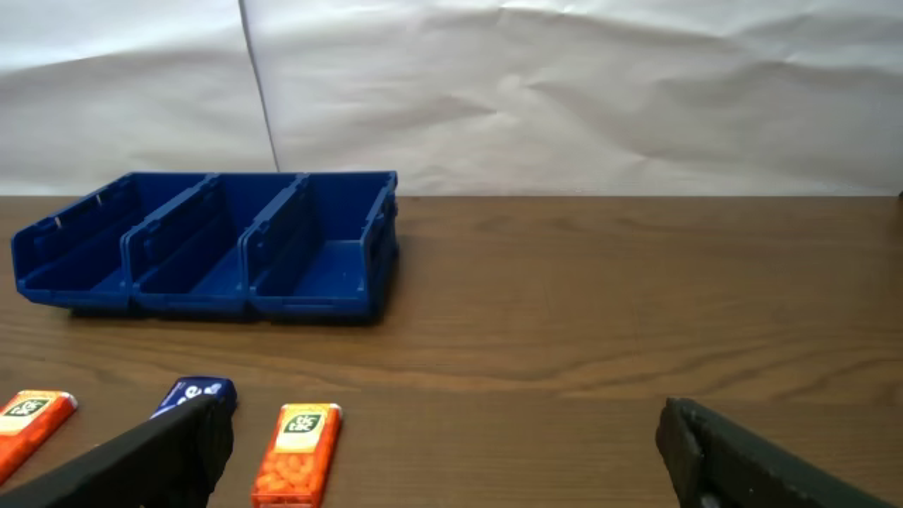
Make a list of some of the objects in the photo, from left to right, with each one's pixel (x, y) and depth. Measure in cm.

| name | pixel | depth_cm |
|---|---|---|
| blue plastic bin | [182, 244] | 42.0 |
| orange tic tac box | [292, 473] | 25.3 |

